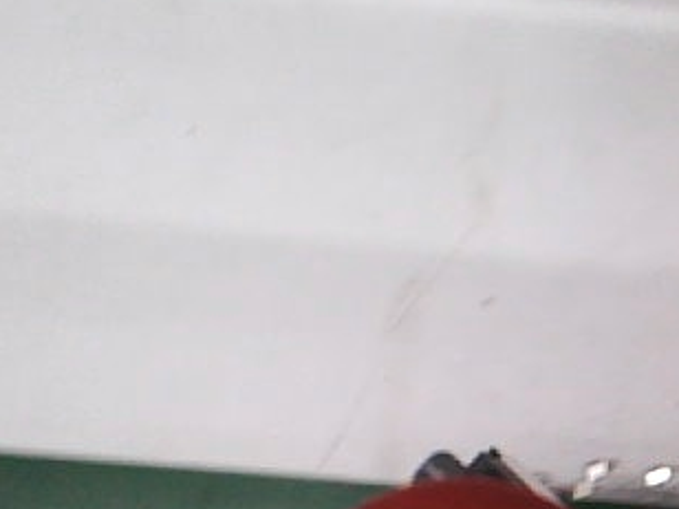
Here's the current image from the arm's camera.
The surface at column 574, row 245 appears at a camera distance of 327 mm.
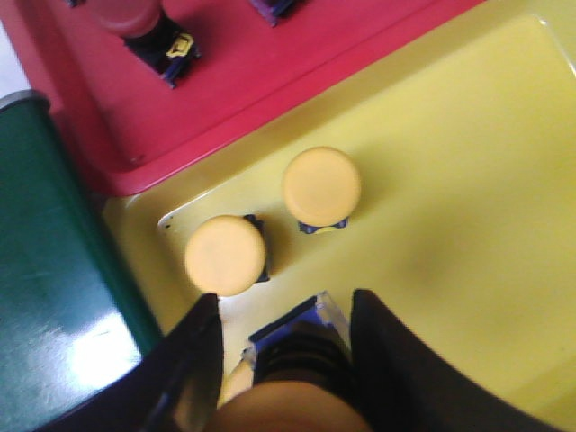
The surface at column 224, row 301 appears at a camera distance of 282 mm.
